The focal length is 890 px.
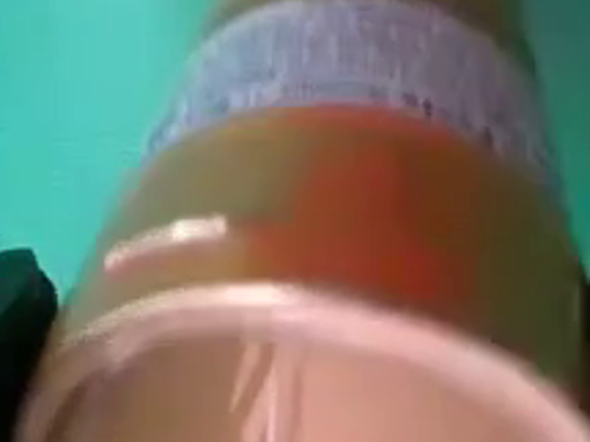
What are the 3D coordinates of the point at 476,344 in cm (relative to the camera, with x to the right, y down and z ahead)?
(1.5, 1.0, 7.8)

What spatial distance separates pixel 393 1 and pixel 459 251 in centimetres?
4.6

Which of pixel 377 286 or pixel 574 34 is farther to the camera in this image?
pixel 574 34

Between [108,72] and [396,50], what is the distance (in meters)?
0.099

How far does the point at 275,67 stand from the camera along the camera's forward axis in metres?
0.105

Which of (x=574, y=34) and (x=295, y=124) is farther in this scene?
(x=574, y=34)

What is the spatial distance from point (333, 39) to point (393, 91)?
0.013 metres

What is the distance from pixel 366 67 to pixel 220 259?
0.111ft

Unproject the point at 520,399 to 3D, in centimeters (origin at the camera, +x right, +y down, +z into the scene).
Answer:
(1.9, 1.5, 8.1)

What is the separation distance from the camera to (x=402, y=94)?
100 mm

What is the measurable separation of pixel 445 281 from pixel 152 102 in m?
0.125

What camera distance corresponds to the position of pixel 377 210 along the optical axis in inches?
3.37

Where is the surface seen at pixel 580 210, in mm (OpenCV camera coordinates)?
(62, -3, 200)

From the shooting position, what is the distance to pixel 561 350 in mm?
85

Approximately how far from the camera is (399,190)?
0.089 m

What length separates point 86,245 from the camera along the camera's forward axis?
0.222m

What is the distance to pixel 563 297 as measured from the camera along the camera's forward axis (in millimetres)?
92

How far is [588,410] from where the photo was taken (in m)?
0.083

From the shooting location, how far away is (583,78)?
0.589 ft
